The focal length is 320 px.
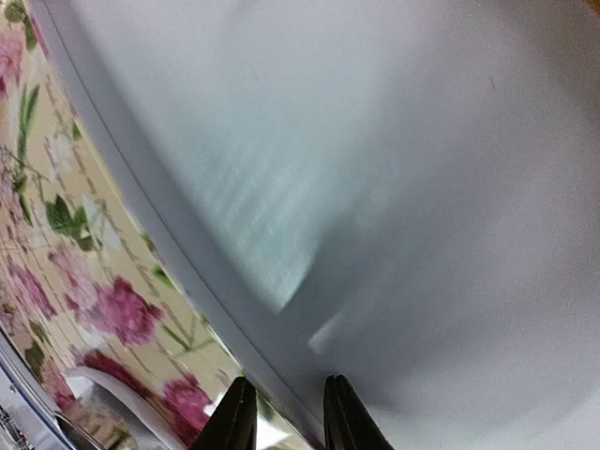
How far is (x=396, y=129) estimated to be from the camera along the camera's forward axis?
6.3 cm

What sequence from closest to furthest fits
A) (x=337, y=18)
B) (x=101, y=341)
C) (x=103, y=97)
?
(x=337, y=18)
(x=103, y=97)
(x=101, y=341)

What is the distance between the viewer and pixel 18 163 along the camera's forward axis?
0.113m

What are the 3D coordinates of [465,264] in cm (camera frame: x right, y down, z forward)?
(3.9, 0.9, 6.5)

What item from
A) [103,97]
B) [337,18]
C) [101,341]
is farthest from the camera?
[101,341]

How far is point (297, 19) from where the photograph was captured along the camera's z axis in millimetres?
62

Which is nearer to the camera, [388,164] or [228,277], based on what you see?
[388,164]

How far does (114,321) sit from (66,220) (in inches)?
1.75

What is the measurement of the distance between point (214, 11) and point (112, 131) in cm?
4.6

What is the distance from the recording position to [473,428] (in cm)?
7.6

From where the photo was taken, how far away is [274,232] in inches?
3.08

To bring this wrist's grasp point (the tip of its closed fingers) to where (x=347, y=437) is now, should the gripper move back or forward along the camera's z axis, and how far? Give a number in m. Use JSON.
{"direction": "back", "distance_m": 0.034}

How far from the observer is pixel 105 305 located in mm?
111

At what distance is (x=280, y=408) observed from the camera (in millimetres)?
89

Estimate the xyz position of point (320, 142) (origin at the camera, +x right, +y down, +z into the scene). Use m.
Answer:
(0.006, -0.018, 0.069)

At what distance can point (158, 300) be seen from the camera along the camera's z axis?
0.096 metres

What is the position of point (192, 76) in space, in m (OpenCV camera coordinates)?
(-0.026, -0.038, 0.074)

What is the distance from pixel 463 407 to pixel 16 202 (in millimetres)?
207

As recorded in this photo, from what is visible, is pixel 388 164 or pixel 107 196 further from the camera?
pixel 107 196

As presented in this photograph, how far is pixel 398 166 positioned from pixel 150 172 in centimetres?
6.5

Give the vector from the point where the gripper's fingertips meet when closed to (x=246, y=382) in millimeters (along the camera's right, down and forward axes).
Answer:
(-16, -6, -9)

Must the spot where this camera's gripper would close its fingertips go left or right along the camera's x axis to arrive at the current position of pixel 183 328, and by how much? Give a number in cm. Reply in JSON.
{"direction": "left", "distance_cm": 3.7}

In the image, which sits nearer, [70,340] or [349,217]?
[349,217]

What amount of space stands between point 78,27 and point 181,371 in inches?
5.08

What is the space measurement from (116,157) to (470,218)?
9.4 centimetres

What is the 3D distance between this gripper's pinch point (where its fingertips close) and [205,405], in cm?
4.2

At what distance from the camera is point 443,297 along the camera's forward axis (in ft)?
0.225
